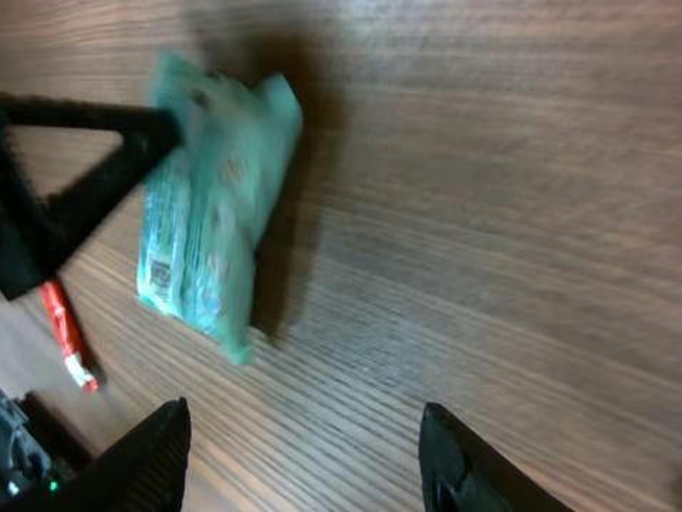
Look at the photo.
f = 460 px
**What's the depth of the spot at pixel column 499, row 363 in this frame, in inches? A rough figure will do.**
Approximately 6 in.

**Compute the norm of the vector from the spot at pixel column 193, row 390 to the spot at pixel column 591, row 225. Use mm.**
About 226 mm, straight-line.

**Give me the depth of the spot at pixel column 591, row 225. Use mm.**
Close to 126 mm.

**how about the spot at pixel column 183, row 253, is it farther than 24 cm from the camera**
no

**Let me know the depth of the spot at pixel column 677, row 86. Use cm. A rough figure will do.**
Depth: 11 cm.

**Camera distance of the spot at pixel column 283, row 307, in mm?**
Its depth is about 204 mm.

